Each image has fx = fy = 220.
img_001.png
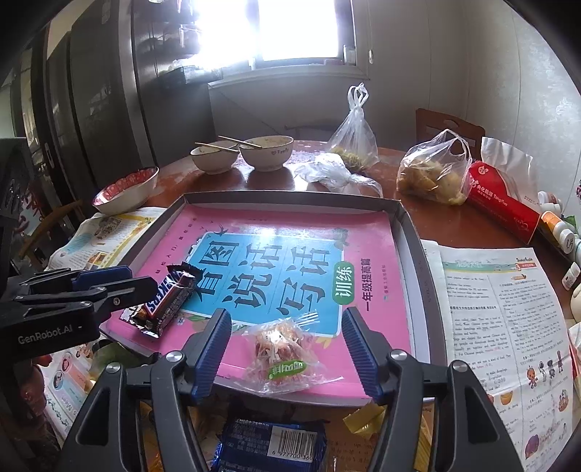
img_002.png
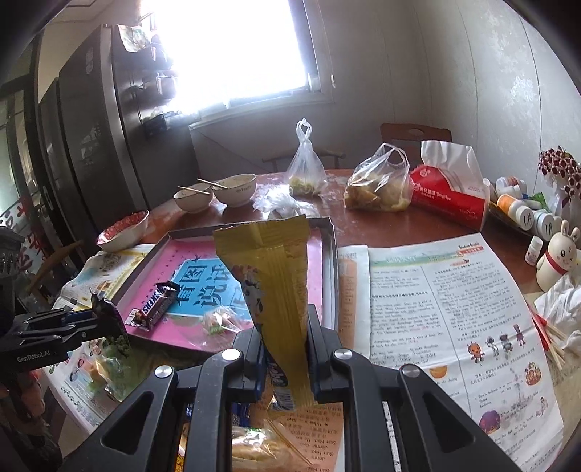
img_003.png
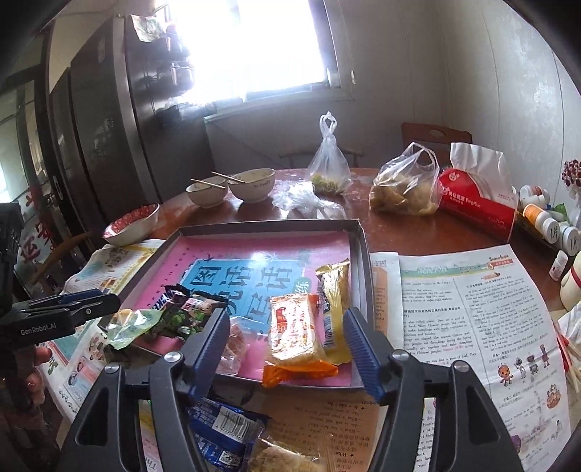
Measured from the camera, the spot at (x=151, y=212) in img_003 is 50.9 centimeters away.
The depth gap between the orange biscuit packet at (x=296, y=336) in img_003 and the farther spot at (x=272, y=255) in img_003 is 14.4 centimeters.
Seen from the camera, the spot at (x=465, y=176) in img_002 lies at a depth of 30.2 centimeters.
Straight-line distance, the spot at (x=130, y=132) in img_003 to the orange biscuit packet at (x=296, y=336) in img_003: 101.5 centimeters.
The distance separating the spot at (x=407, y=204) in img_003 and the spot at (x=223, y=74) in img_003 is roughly 139.8 centimeters.
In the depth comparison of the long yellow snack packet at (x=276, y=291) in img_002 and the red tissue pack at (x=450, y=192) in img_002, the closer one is the long yellow snack packet.
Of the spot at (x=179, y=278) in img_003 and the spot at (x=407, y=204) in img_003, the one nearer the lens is the spot at (x=179, y=278) in img_003.
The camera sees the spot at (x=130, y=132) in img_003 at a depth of 65.9 centimeters.
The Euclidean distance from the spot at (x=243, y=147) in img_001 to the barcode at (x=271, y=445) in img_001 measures 46.3 centimeters.
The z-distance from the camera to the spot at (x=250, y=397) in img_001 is 13.1 centimeters.
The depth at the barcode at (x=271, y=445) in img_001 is 9.4 centimeters.
